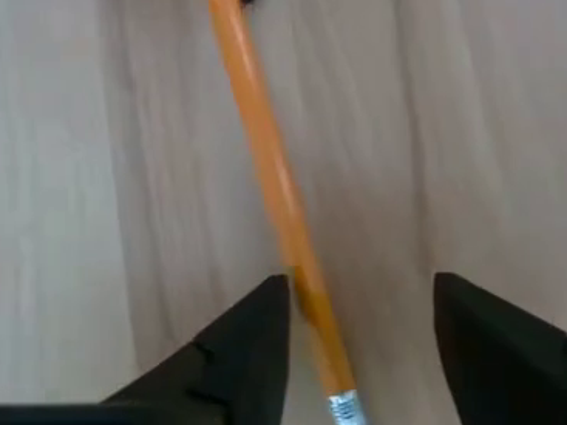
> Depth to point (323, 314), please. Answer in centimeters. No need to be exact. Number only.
12
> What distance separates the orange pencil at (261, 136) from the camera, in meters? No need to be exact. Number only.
0.12
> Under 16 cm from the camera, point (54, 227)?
yes
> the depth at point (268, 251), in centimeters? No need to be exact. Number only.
12
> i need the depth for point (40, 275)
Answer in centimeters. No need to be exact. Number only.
12
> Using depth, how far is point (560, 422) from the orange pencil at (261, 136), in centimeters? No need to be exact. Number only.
8
